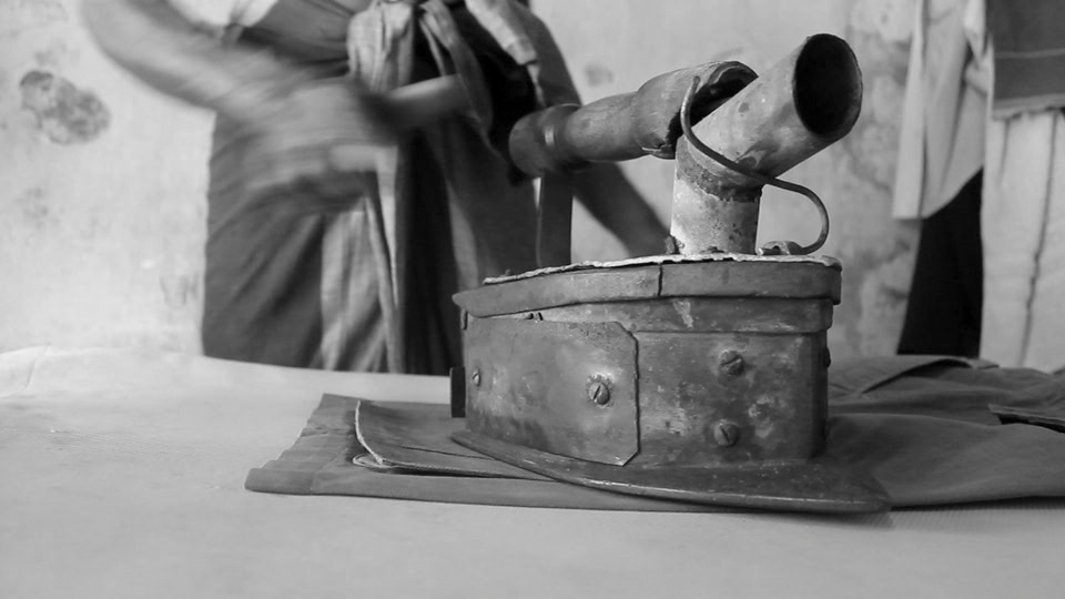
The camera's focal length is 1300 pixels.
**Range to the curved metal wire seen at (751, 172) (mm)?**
632 millimetres

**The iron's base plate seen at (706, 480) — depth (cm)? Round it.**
60 centimetres

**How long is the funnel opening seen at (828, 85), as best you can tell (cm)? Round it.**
5 centimetres

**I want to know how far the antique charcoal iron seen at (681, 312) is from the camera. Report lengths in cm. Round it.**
61 centimetres

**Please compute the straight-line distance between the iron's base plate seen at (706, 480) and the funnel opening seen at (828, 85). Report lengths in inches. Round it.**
8 inches

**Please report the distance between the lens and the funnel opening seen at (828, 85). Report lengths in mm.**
616 millimetres

